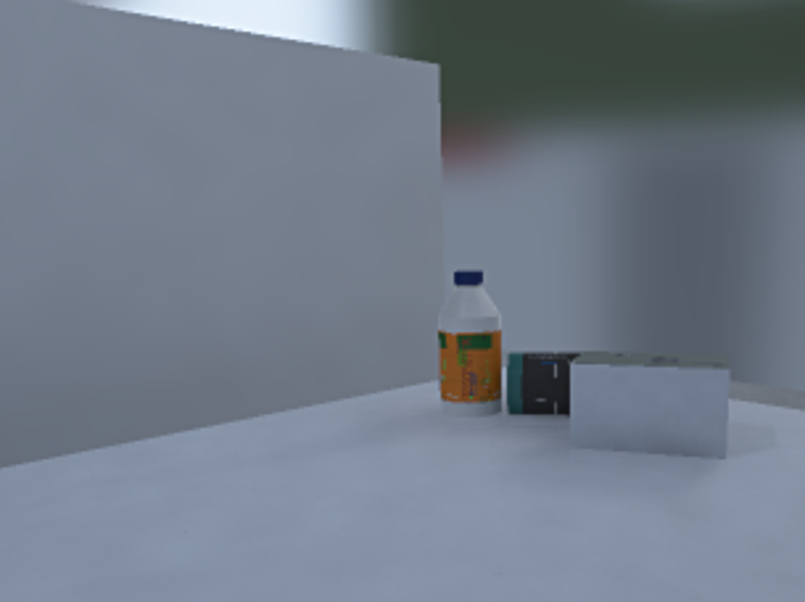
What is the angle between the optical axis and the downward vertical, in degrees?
85°
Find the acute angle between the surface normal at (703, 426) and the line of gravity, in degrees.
90°
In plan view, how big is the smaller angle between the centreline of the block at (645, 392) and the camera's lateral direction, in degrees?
23°
